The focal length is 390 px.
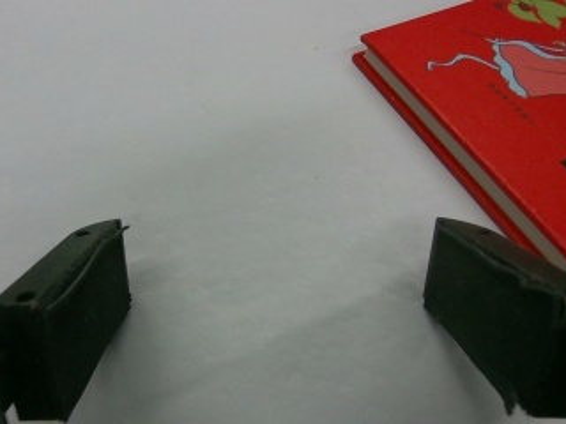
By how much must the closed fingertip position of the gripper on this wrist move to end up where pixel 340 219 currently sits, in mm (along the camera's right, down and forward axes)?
(18, -5, 1)

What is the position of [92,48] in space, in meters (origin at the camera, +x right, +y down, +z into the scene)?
(-0.074, -0.064, 0.143)

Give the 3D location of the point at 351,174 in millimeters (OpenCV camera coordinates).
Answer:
(21, -12, 124)

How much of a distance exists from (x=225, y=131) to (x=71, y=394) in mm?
90

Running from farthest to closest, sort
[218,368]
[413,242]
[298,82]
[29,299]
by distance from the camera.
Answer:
[298,82] > [413,242] > [218,368] > [29,299]

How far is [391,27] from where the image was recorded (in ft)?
0.469

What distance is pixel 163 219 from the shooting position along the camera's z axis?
0.110 m

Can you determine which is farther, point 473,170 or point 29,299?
point 473,170

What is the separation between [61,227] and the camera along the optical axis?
10.6 cm

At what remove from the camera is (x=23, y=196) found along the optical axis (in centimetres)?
11.0

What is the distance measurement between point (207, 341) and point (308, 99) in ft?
0.291

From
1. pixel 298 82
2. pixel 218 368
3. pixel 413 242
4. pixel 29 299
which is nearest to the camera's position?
pixel 29 299

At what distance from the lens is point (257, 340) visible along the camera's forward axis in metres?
0.096

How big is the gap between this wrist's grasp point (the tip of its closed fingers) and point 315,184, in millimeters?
20

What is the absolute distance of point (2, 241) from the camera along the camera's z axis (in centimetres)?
10.2

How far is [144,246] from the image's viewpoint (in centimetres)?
10.6

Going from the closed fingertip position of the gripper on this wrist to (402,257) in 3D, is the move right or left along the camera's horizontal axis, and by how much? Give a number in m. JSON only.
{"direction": "right", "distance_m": 0.034}

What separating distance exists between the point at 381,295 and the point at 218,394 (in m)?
0.049

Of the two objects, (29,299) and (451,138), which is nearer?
(29,299)

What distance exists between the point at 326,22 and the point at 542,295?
0.137 m

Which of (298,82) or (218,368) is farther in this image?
(298,82)

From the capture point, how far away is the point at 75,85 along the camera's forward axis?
0.133 meters

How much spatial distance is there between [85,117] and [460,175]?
12.4 cm

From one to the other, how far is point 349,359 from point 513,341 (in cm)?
4.0

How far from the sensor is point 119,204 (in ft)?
0.366

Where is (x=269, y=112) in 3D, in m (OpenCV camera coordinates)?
(-0.005, -0.035, 0.134)

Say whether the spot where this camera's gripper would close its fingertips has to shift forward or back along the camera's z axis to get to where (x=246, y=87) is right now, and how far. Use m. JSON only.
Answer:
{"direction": "forward", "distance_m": 0.025}
